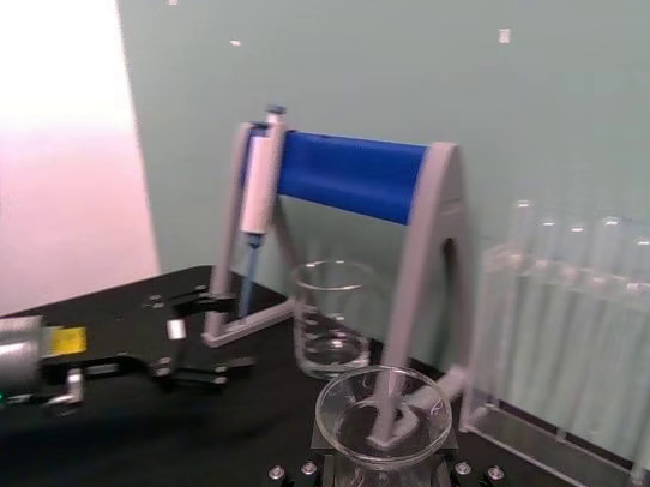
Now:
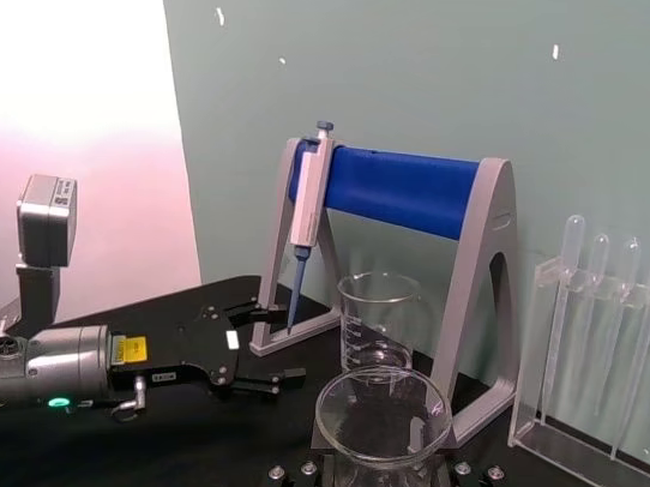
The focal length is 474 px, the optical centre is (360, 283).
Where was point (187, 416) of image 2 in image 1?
[135, 410]
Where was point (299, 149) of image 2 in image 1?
[249, 134]
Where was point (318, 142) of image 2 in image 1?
[268, 126]
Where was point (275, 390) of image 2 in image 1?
[219, 380]
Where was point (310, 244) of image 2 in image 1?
[261, 231]
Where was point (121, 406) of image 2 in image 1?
[54, 400]
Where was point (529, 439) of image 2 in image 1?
[482, 424]
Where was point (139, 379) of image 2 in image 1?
[74, 372]
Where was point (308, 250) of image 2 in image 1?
[259, 237]
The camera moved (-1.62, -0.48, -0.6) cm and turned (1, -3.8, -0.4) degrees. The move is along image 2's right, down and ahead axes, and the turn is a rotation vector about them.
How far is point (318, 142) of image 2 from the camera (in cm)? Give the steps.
In image 1: (268, 126)
Lens distortion: small
Without the rotation = (268, 126) rotated by (-1, 3.8, 0.4) degrees = (302, 136)
Parallax in x = 302 - 318 = -16 px
Pixels from centre = 302 - 360 = -58 px
Depth = (focal length * move right - pixels from centre * move ahead) / parallax = (474 * (-1.62) - (-58) * (-0.6)) / (-16) = (-767.88 - 34.8) / (-16) = -802.68 / (-16) = 50.2 cm
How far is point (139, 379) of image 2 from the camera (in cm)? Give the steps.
In image 1: (74, 372)
Lens distortion: small
Without the rotation = (74, 372) rotated by (-1, 3.8, 0.4) degrees = (114, 375)
Parallax in x = 114 - 139 = -25 px
Pixels from centre = 114 - 360 = -246 px
Depth = (focal length * move right - pixels from centre * move ahead) / parallax = (474 * (-1.62) - (-246) * (-0.6)) / (-25) = (-767.88 - 147.6) / (-25) = -915.48 / (-25) = 36.6 cm
